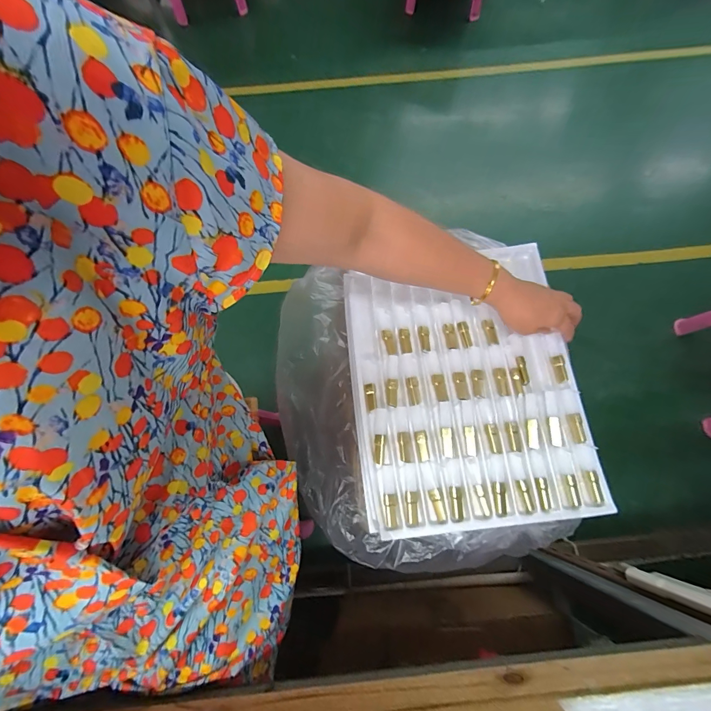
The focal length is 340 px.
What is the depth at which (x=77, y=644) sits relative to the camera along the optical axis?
31.9cm

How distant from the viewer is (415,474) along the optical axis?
454 millimetres

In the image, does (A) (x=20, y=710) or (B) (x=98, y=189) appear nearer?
(B) (x=98, y=189)

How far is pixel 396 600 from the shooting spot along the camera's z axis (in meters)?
0.696

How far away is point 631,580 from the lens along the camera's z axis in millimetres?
495

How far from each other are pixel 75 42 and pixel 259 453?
0.360 metres

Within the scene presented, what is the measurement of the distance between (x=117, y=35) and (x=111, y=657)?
0.462 meters

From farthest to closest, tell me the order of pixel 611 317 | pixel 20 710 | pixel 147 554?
pixel 611 317 → pixel 20 710 → pixel 147 554

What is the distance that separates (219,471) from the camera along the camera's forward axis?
35.9 cm

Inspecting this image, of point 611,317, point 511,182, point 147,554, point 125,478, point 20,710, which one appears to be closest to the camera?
point 125,478

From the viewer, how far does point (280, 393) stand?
590 mm

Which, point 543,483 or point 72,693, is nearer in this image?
point 72,693

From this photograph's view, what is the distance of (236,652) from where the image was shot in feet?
1.158

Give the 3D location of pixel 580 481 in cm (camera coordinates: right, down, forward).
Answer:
(29.8, 16.7, 45.0)

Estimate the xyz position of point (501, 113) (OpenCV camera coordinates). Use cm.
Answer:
(61.7, -102.4, 144.1)

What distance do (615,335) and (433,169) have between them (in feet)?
3.449

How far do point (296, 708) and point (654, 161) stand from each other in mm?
2108

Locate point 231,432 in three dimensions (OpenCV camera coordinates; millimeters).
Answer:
(-140, 87, 384)

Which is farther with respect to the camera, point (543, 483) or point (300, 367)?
point (300, 367)

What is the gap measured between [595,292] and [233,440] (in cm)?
117.2

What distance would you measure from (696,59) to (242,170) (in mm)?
2371

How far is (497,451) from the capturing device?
46.0cm

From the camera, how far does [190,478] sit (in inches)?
12.56
